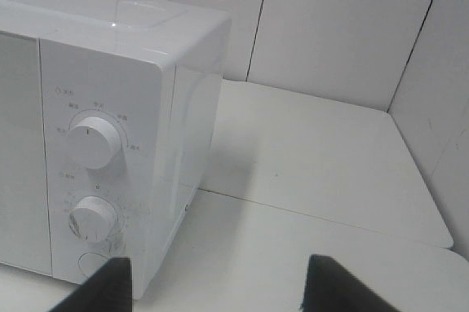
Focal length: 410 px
In the real world, how wide is the knob at (94, 138) in mm? No need to be exact. Leave out the unit.
40
depth from camera for the microwave at (89, 98)
[mm] No need to be exact. Leave out the unit.
303
Depth to the knob at (94, 138), please. [mm] No need to be exact. Leave out the unit.
301
